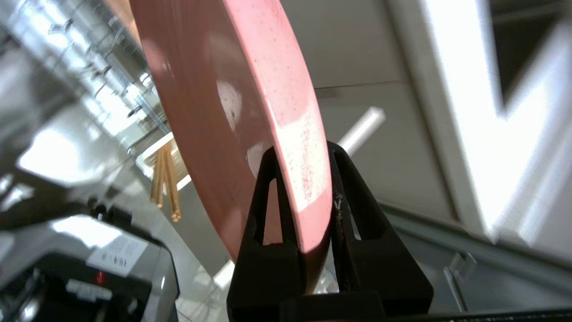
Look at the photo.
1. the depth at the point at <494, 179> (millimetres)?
459
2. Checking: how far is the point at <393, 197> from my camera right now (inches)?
25.2
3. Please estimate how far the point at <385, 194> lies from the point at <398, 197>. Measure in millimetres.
31
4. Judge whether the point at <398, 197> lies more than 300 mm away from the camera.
yep
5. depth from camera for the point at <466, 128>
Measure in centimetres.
39.5
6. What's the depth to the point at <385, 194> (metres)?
0.652
